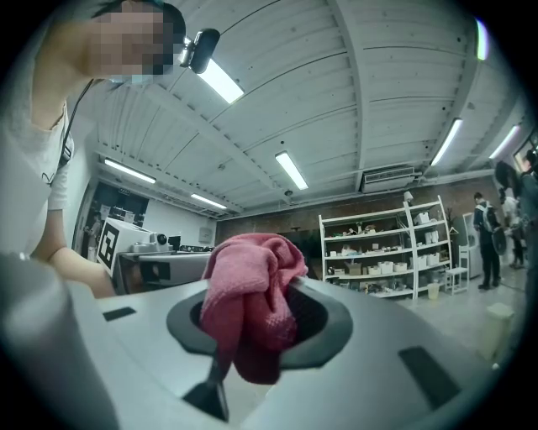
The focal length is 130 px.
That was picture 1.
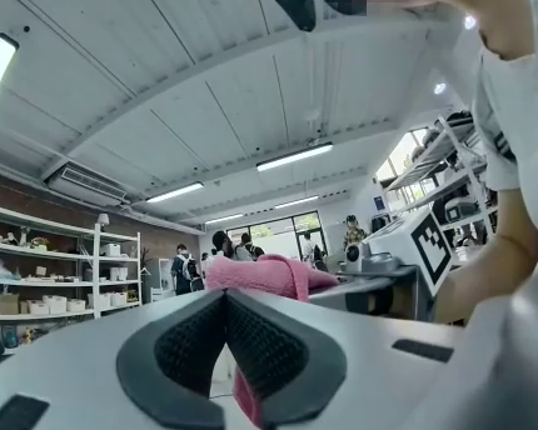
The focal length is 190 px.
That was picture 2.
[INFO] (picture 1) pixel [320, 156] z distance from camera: 2.32 m
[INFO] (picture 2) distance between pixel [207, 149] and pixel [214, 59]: 1.58 m
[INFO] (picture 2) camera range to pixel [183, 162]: 2.95 m
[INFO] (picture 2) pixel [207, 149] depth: 2.80 m
